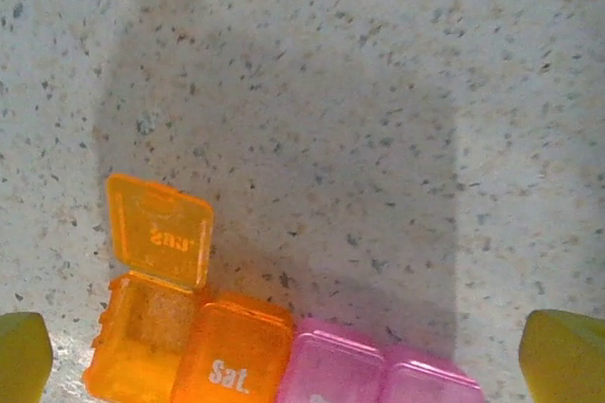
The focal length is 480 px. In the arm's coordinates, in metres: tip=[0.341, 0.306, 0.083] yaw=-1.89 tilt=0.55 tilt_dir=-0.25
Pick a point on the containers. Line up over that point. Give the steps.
Containers: at (275, 369)
Going straight down, the gripper lands at: (291, 280)
Error right in the image ~ -0.004 m
Error up in the image ~ -0.021 m
Image right, in the arm's axes = (cos(yaw), sin(yaw)) = (cos(-1.89), sin(-1.89)) = (-0.314, -0.949)
Image up, in the arm's axes = (-sin(yaw), cos(yaw)) = (0.949, -0.314)
Move = error right * image right + error up * image up = -0.004 * (-0.314, -0.949) + (-0.021) * (0.949, -0.314) = (-0.019, 0.010) m
New position = tip + move = (0.341, 0.306) + (-0.019, 0.010) = (0.322, 0.316) m
Length of the move = sqrt((-0.019)**2 + 0.010**2) = 0.021 m
Lined up before the move (within 0.02 m)? 0.021 >= 0.02, so no
